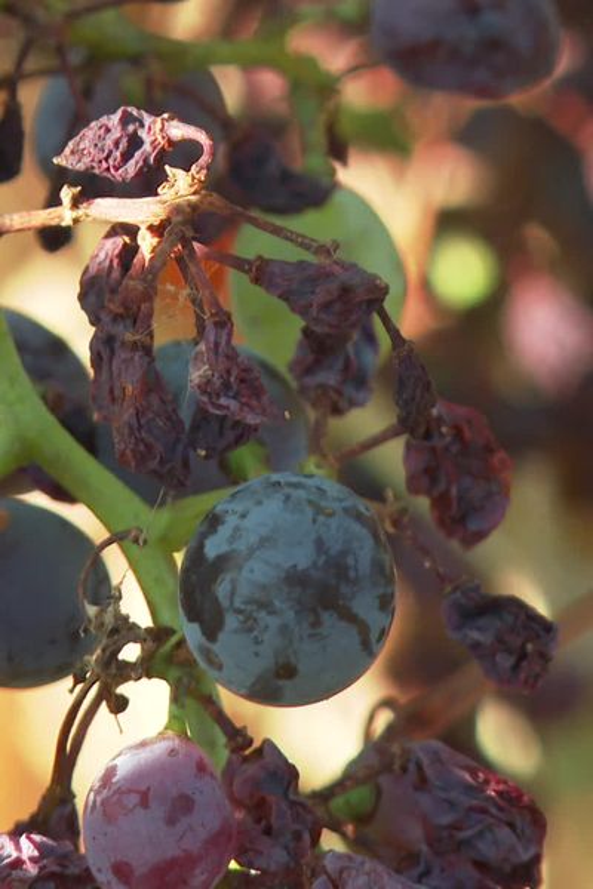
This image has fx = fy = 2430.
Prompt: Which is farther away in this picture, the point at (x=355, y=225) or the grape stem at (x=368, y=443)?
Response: The point at (x=355, y=225).

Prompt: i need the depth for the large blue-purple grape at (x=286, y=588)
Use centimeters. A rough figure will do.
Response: Estimated at 16 cm.

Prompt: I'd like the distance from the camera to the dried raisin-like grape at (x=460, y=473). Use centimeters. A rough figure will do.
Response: Roughly 18 cm from the viewpoint.

